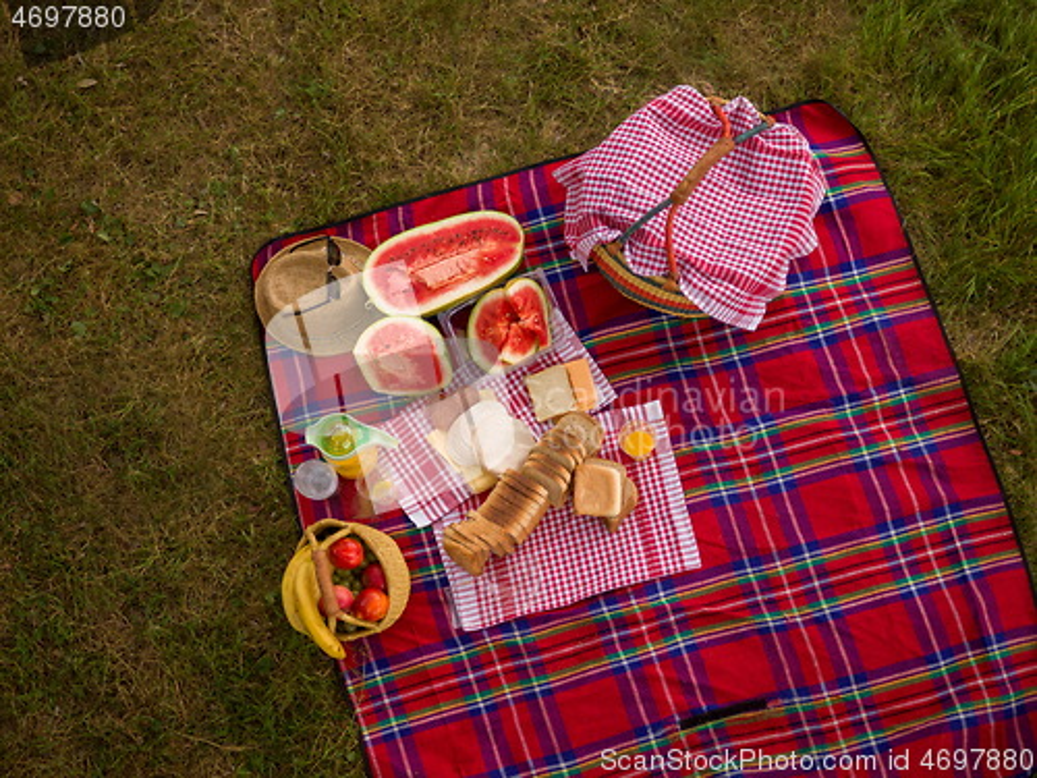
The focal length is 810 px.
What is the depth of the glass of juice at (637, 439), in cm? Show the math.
Edge pixels: (637, 422), (637, 460)
Real span: about 16.4 cm
Apparent span = 460 - 422 = 38 px
Depth = focal length * real span / apparent span = 810 * 16.4 / 38 = 349.6 cm
